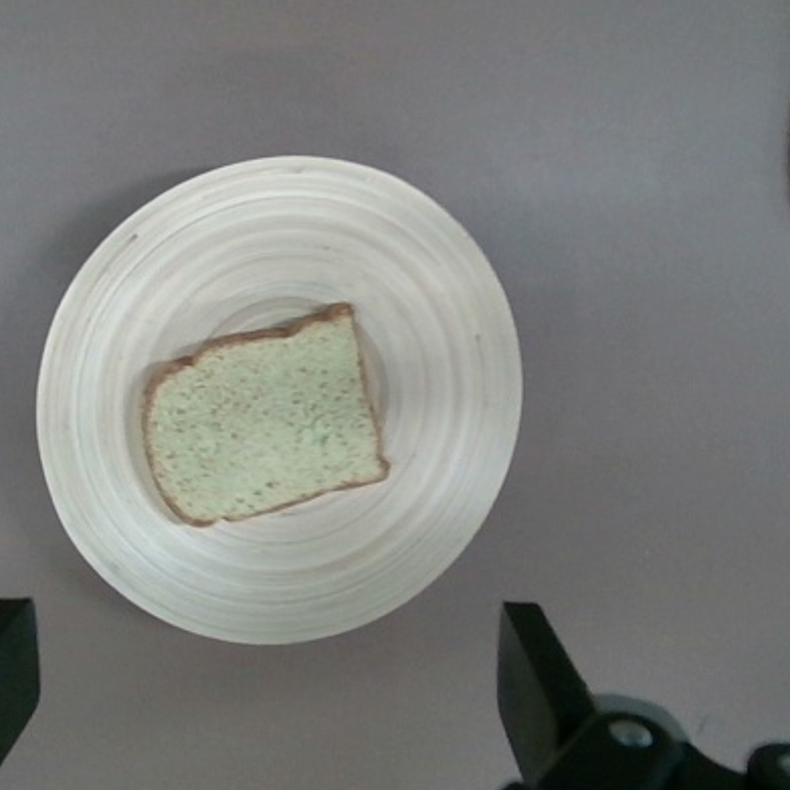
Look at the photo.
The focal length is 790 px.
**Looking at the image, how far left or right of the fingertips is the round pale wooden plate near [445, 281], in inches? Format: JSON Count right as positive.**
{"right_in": 4}

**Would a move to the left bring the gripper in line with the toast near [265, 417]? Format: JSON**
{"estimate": true}

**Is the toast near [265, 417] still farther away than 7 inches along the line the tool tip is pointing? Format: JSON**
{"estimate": true}

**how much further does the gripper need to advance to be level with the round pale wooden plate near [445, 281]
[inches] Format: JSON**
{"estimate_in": 14}

